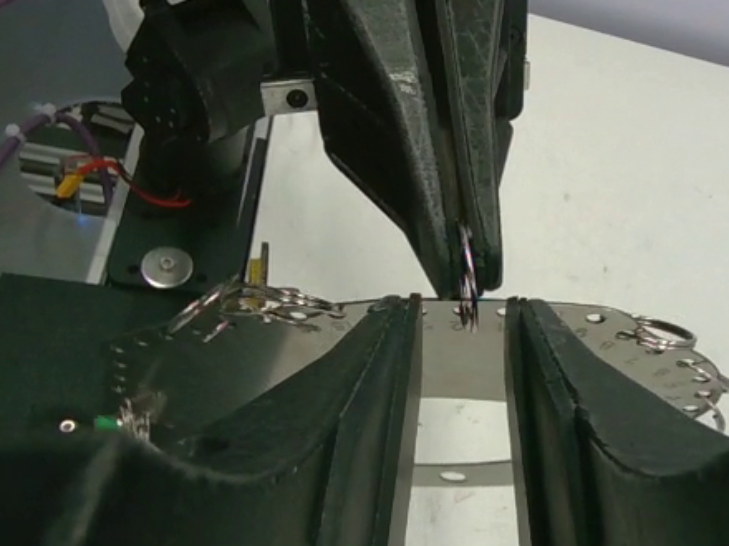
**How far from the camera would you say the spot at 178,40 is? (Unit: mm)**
381

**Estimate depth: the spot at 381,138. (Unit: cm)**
17.0

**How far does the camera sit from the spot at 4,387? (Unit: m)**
0.420

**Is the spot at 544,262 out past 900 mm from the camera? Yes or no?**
No.

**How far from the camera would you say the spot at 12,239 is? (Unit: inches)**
18.3

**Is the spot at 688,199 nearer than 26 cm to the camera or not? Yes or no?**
No.

